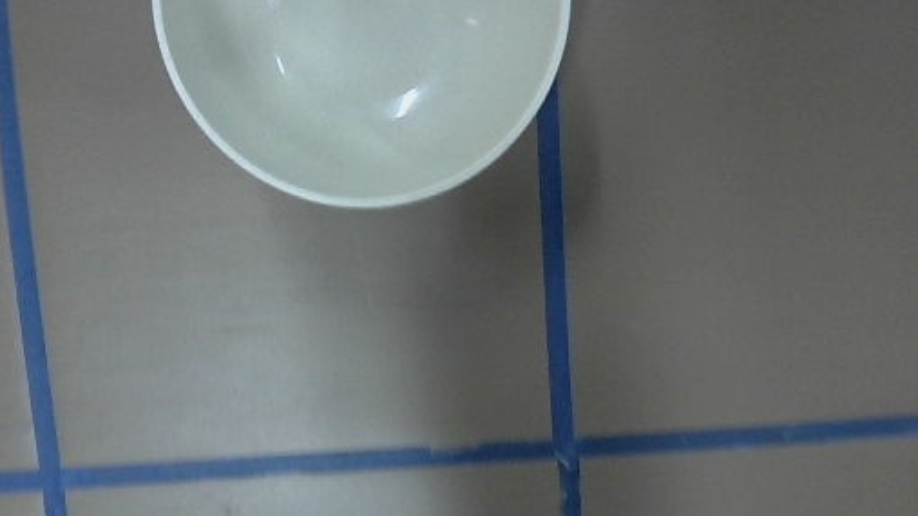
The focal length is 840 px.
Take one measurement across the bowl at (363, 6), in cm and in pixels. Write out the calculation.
Physical size ≈ 15.1 cm
Edges: (156, 29), (565, 29)
Apparent size = 565 − 156 = 409 px
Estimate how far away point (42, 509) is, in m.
0.40
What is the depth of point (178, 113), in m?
0.38
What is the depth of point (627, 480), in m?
0.40
